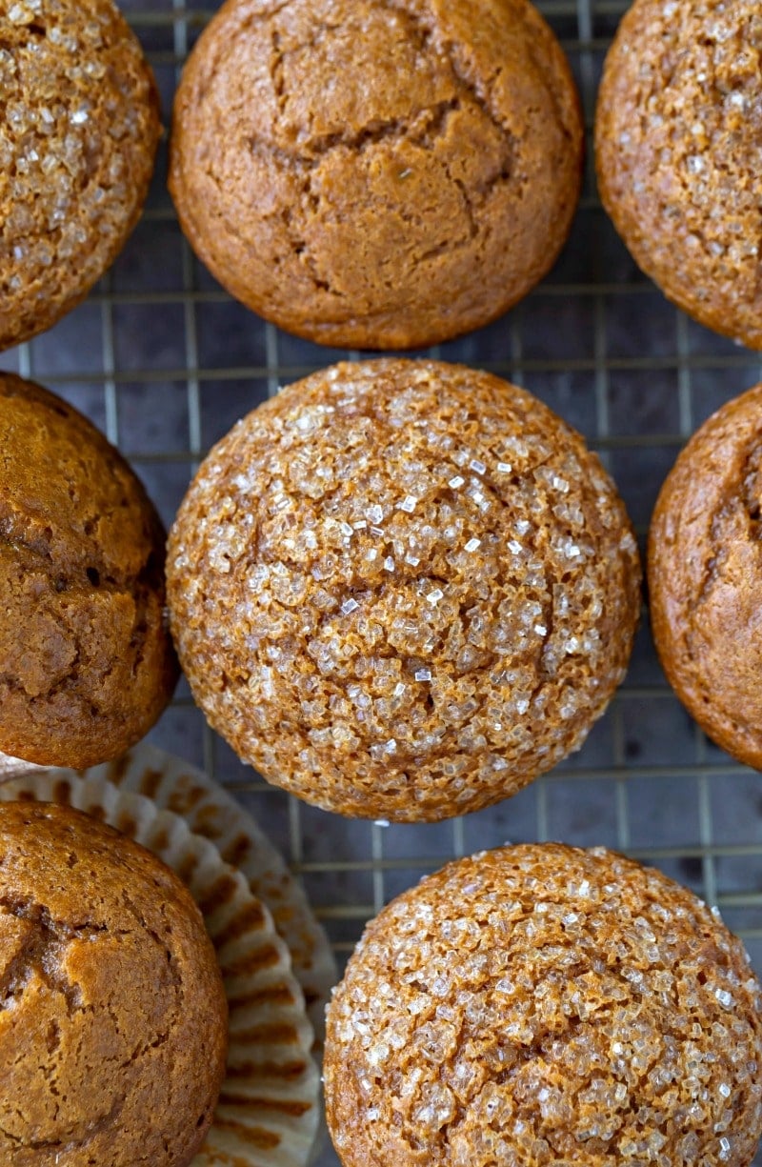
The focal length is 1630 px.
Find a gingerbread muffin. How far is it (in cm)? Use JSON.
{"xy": [402, 587], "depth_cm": 24.0}
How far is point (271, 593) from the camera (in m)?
0.243
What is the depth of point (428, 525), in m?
0.241
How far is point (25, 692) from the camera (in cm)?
24.1
